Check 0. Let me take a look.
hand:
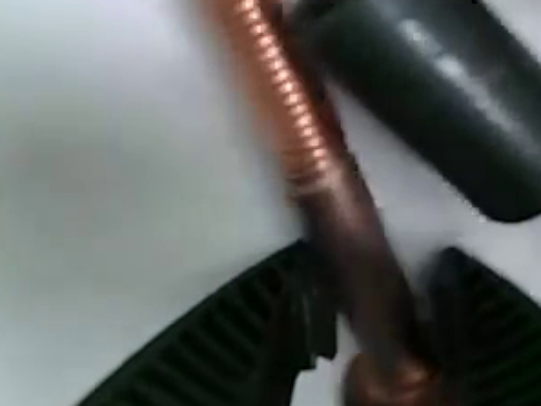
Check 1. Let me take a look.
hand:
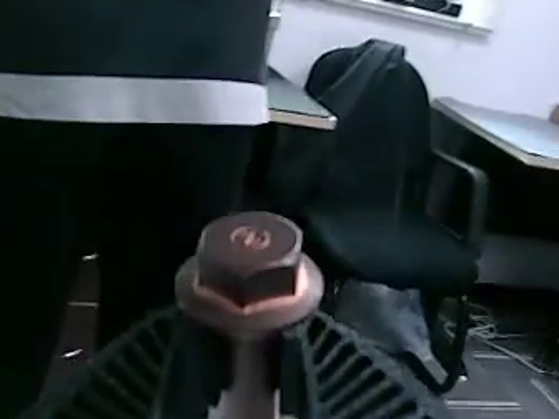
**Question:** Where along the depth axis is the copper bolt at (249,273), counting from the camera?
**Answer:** 11.8 cm

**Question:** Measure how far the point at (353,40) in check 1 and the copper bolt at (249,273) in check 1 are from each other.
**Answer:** 237.1 cm

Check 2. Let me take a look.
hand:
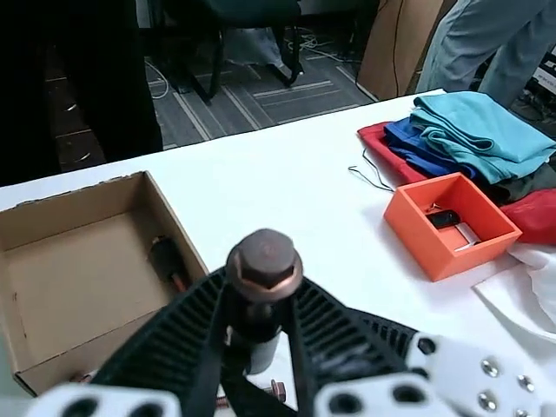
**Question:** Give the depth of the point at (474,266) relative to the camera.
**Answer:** 45.3 cm

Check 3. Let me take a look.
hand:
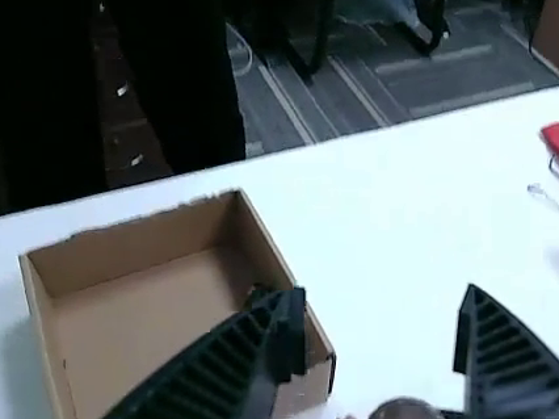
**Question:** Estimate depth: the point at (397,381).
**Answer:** 40.0 cm

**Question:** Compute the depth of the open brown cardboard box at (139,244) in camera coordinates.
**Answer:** 44.9 cm

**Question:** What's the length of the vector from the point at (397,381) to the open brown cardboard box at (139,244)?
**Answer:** 21.1 cm

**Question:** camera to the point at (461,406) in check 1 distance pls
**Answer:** 214.7 cm

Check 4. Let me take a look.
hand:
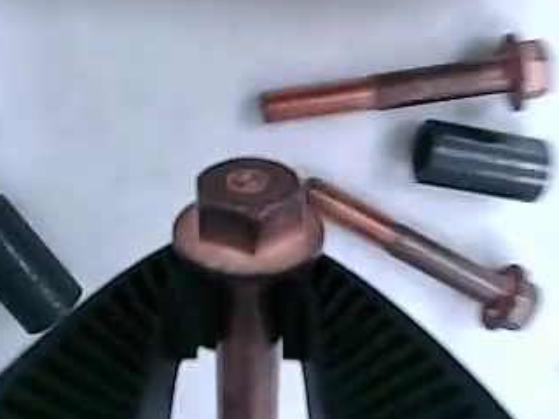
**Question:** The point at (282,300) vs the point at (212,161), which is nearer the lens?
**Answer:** the point at (282,300)

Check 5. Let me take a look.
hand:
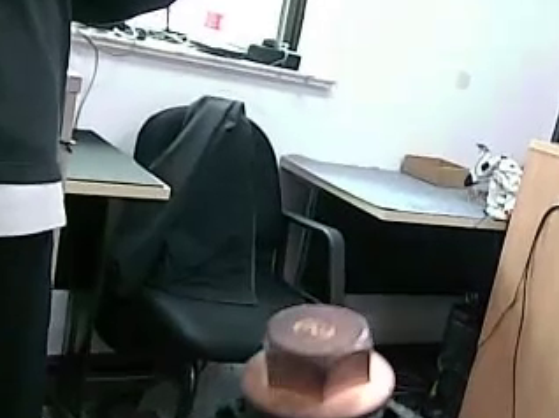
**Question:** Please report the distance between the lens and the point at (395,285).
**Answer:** 279.1 cm

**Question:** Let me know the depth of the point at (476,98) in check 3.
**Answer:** 191.3 cm

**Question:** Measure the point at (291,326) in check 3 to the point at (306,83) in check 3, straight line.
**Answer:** 188.7 cm

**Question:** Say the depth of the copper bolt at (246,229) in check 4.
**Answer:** 11.8 cm

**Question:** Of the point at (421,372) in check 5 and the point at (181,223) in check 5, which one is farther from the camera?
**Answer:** the point at (421,372) in check 5

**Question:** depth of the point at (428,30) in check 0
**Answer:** 10.2 cm

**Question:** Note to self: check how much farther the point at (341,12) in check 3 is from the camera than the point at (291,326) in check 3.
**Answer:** 208.8 cm

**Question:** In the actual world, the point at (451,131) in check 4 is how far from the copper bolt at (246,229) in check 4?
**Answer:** 11.6 cm

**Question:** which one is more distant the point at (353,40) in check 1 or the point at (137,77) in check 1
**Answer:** the point at (353,40) in check 1

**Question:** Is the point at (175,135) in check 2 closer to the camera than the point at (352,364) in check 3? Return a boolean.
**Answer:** false

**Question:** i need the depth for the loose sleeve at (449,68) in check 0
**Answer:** 10.4 cm

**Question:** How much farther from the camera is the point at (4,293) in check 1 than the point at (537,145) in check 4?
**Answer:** 76.2 cm

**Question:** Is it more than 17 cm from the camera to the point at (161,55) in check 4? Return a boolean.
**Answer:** true

